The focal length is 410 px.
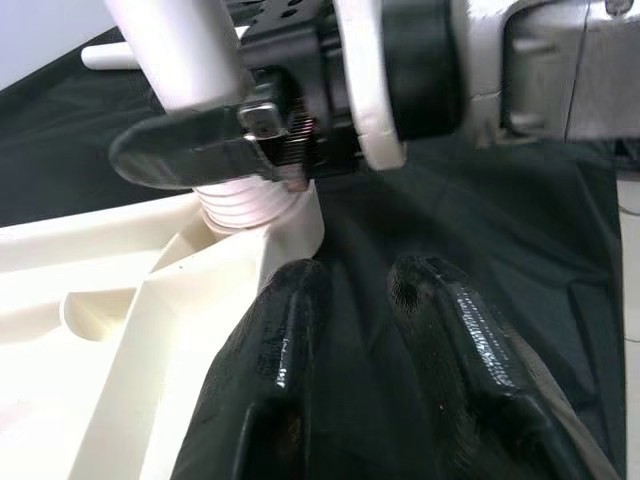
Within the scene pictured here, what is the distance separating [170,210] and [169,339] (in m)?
0.063

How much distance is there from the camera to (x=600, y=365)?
0.479ft

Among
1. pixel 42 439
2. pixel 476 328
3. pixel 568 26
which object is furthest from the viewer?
pixel 42 439

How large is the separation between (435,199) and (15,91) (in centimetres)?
53.3

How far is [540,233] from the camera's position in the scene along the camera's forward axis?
0.629ft

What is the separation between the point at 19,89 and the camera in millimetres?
490

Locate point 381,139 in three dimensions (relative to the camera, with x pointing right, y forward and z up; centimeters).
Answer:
(1.7, 12.1, 3.0)

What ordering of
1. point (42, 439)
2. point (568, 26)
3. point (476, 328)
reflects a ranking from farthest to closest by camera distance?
point (42, 439), point (568, 26), point (476, 328)

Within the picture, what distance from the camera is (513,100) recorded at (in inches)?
4.41

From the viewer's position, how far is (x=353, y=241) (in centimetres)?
21.2

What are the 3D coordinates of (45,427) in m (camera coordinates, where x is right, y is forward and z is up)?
(-0.113, 0.165, -0.077)

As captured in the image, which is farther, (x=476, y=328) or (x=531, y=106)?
(x=531, y=106)

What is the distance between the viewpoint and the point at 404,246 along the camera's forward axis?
0.666ft

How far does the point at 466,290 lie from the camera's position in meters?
0.075

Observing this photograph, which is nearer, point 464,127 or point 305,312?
point 305,312

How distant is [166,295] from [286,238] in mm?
55

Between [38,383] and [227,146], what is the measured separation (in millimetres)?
147

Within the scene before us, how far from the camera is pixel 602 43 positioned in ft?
0.309

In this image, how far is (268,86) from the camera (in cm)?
11.3

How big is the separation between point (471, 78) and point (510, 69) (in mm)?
11

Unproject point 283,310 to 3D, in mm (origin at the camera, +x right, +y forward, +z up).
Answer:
(-7, 73, -13)

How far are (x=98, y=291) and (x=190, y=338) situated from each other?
0.148ft

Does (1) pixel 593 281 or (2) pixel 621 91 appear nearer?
(2) pixel 621 91
